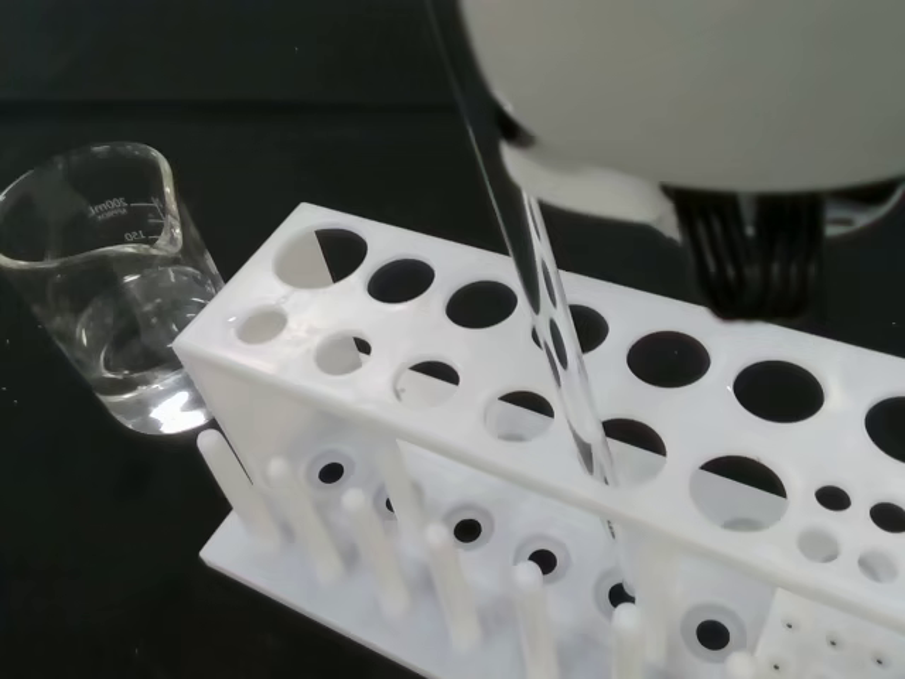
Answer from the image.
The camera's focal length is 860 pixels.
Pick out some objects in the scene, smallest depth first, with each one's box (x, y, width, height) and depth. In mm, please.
- white test tube rack: [175, 205, 730, 474], 254 mm
- clear glass beaker: [0, 143, 222, 291], 352 mm

